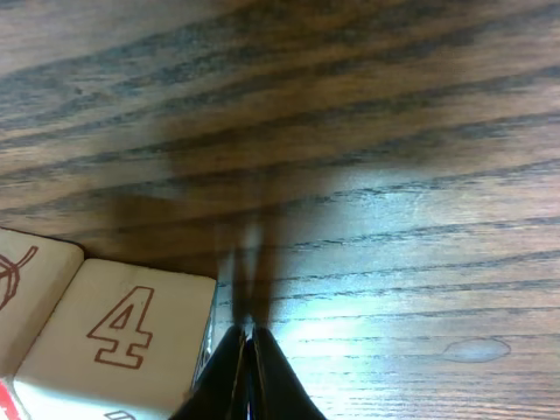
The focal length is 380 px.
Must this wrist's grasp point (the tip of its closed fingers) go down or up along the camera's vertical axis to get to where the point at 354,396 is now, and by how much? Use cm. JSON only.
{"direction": "down", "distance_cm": 2.2}

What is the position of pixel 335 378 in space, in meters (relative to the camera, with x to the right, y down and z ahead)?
(0.016, 0.049, 0.112)

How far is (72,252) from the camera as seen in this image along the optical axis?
0.08 metres

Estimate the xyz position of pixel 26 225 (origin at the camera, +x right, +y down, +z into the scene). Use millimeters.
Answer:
(-56, 3, 78)

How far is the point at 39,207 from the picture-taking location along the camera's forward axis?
0.07m

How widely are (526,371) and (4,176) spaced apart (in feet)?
0.43

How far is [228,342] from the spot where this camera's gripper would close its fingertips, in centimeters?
1.5

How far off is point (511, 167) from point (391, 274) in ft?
0.10

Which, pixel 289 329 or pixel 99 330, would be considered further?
pixel 289 329

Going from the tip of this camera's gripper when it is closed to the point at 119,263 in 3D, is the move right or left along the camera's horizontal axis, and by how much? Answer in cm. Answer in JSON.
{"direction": "left", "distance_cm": 2.8}

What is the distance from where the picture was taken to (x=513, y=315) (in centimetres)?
8.9

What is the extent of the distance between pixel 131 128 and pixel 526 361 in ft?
0.35

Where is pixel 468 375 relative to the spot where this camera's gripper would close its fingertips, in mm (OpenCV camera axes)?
(59, 10, 12)

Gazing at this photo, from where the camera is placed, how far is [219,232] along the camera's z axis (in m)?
0.08

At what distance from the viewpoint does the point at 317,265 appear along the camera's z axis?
8.2 centimetres

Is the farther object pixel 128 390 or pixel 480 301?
pixel 480 301

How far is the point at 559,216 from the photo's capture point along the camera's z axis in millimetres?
71

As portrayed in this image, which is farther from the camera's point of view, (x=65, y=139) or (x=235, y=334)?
(x=235, y=334)

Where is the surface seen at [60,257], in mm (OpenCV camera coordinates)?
(-47, 10, 78)

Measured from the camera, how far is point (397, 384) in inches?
4.39

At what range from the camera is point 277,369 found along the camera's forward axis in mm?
69

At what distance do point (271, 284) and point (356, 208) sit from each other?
0.091 ft

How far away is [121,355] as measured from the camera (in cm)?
6.9

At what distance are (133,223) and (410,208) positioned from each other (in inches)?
2.14

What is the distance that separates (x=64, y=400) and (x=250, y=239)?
0.04m
